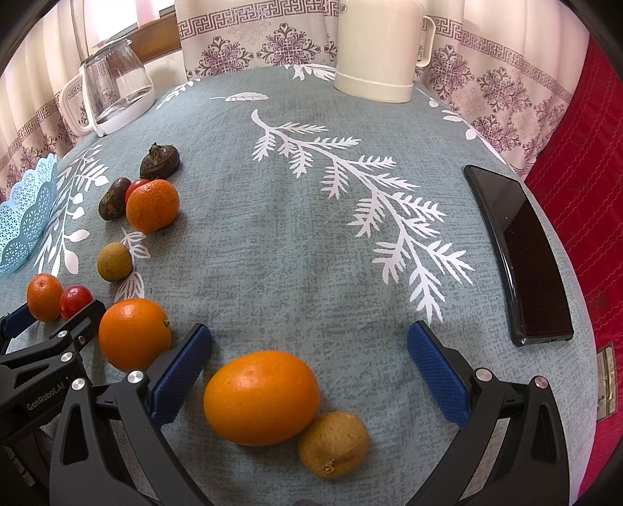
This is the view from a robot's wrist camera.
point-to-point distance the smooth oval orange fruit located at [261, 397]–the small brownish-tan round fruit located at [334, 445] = 32mm
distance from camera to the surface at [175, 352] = 79mm
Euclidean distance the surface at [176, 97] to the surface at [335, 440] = 525mm
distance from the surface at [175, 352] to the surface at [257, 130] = 214mm
